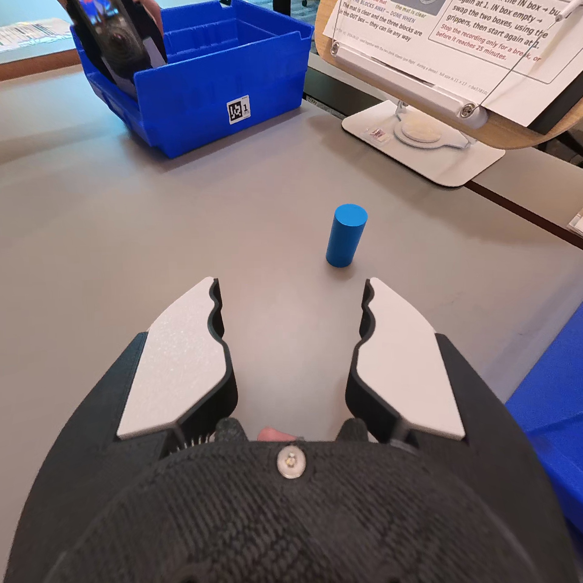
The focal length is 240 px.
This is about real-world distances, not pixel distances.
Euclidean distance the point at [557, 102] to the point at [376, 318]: 10.9 inches
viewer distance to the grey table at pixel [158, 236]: 11.2 inches
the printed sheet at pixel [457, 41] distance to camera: 9.4 inches
